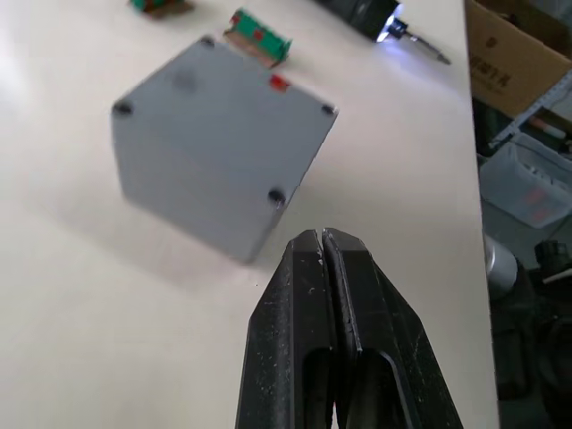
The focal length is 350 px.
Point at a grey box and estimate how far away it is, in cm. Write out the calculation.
Pixel: (217, 140)
Opposite edges: (127, 94), (295, 188)
Span in the image = √((295 - 127)² + (188 - 94)²) = 193 px
Physical span ≈ 7.7 cm
Distance = focal length · physical span / span in the image = 350 · 7.7 / 193 = 14.0 cm
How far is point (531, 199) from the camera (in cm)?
127.7
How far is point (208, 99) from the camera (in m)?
0.153
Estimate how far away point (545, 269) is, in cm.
48.3
